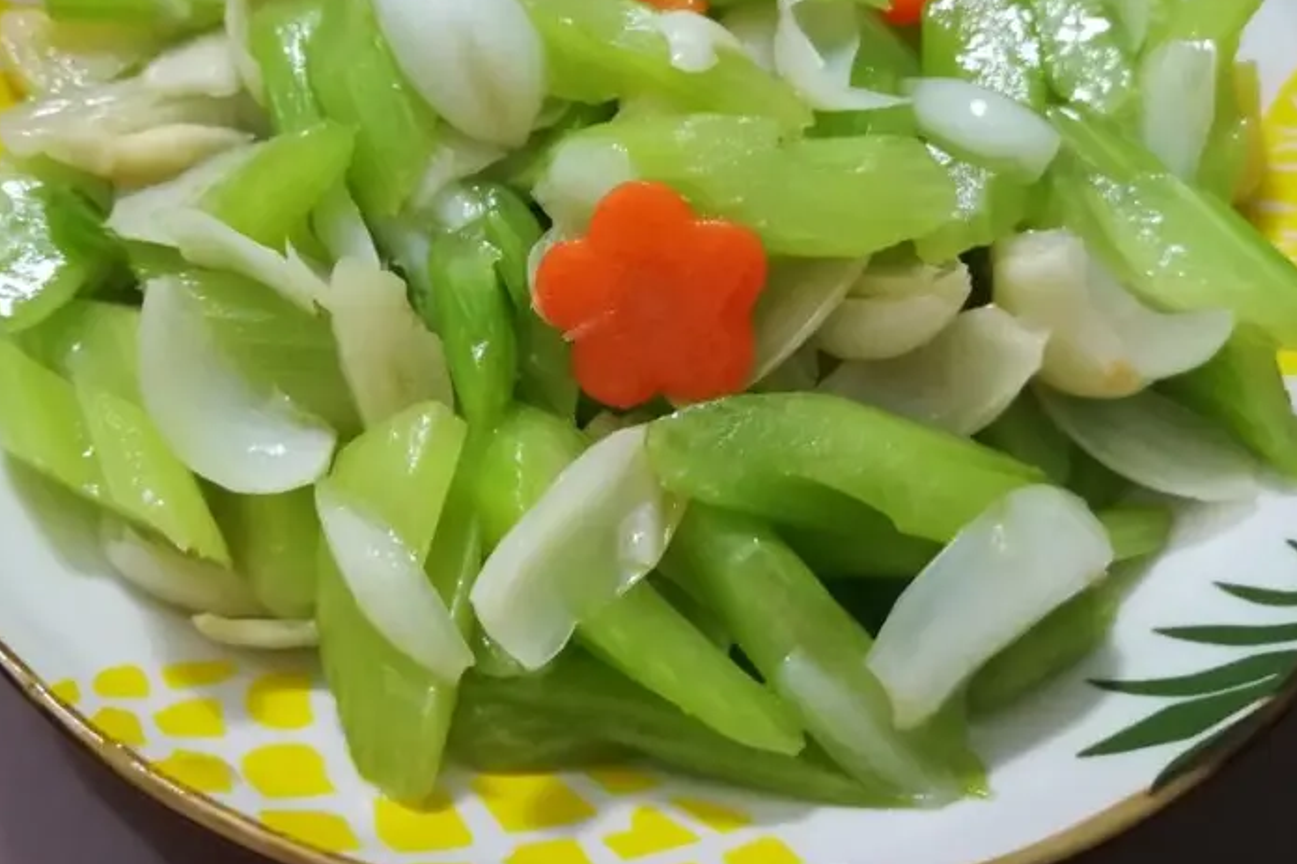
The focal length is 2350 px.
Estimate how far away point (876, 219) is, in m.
0.290
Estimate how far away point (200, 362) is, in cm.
29.3
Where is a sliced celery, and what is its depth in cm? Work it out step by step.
Pixel: (349, 639)
Opposite edges: (383, 788), (413, 407)
Size in the image = √((413 - 383)² + (788 - 407)²) = 382 px
Real size ≈ 4.6 cm
Distance = focal length · real size / size in the image = 2350 · 4.6 / 382 = 28.3 cm
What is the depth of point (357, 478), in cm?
28.4
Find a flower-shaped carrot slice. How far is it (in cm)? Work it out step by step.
Pixel: (654, 299)
Opposite edges: (575, 239), (749, 372)
Size in the image = √((749 - 575)² + (372 - 239)²) = 219 px
Real size ≈ 2.7 cm
Distance = focal length · real size / size in the image = 2350 · 2.7 / 219 = 29.0 cm
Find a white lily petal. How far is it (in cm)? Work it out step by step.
Pixel: (986, 596)
Opposite edges: (885, 687), (1083, 504)
Size in the image = √((1083 - 885)² + (687 - 504)²) = 270 px
Real size ≈ 3.2 cm
Distance = focal length · real size / size in the image = 2350 · 3.2 / 270 = 27.9 cm
